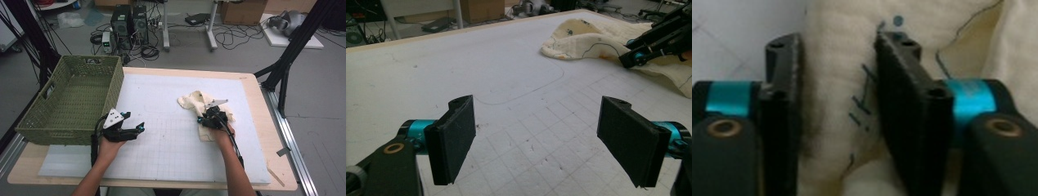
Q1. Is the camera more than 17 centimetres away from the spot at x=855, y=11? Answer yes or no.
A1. No.

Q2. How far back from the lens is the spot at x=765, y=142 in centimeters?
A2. 7.4 centimetres.

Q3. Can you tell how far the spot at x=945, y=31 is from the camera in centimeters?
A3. 10.9 centimetres.

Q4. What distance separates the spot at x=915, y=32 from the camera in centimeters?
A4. 10.5 centimetres.

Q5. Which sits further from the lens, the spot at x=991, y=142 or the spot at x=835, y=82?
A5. The spot at x=835, y=82.

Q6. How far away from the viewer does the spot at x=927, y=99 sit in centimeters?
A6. 7.4 centimetres.

